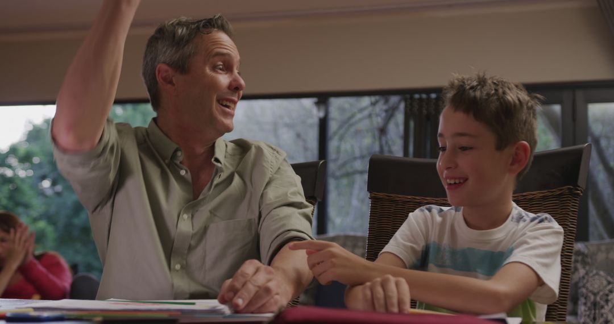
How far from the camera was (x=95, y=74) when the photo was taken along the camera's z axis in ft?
3.49

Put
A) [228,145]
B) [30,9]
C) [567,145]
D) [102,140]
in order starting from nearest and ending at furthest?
[102,140], [228,145], [567,145], [30,9]

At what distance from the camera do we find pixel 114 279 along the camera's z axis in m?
1.22

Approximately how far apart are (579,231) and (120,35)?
14.7ft

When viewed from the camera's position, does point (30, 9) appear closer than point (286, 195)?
No

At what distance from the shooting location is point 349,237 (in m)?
4.74

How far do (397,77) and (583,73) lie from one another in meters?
1.47

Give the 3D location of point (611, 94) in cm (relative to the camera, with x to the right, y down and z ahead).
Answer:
(242, -54, 479)

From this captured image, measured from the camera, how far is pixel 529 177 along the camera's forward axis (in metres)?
1.35

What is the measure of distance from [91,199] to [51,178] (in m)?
5.54

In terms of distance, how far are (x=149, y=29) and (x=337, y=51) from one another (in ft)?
5.99

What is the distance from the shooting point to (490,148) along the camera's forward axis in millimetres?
1218

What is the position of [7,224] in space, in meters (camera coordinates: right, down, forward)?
(-1.94, 0.40, 3.90)

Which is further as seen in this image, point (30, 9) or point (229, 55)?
point (30, 9)

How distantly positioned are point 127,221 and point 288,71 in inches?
169

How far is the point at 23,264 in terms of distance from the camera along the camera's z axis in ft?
12.6

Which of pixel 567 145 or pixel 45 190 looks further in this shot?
pixel 45 190

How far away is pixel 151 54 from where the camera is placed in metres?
1.55

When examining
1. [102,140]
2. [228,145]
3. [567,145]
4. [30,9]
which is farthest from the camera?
[30,9]

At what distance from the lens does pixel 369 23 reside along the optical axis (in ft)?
17.4

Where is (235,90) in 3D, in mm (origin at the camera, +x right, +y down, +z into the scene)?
(-181, -180, 1520)

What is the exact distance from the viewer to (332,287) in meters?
4.03

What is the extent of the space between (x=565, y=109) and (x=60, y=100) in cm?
454
